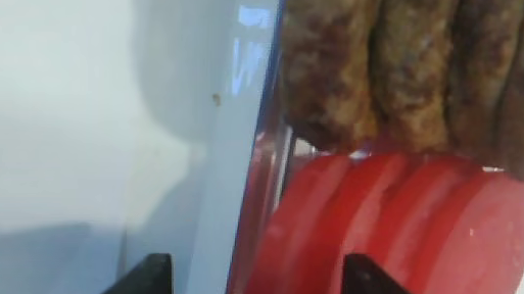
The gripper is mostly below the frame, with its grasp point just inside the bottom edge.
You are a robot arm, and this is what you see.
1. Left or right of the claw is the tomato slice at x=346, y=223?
right
